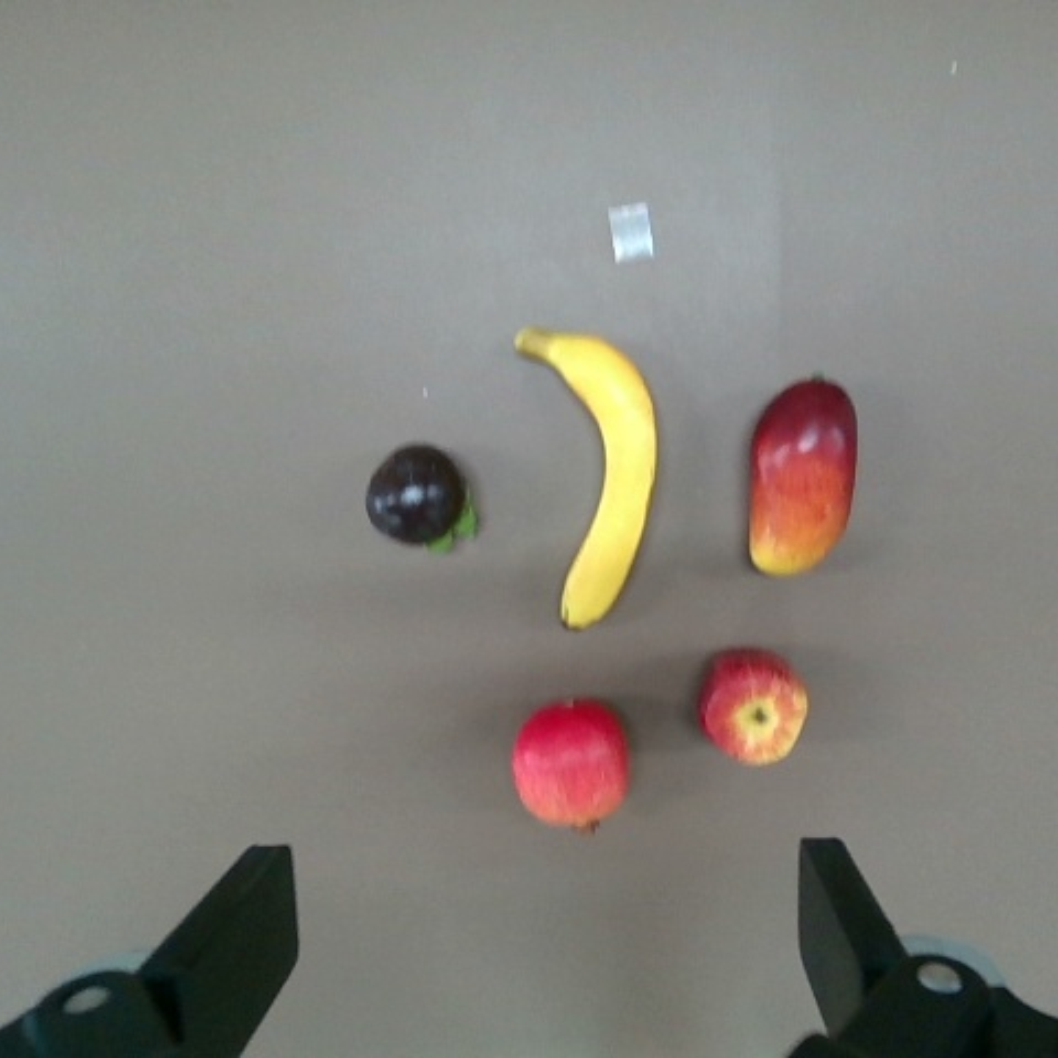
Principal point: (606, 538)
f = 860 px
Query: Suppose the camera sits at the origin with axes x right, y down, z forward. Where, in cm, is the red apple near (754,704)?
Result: (8.8, 9.9, 50.9)
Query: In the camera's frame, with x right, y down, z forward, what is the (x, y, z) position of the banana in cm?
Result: (-0.2, -9.7, 50.9)
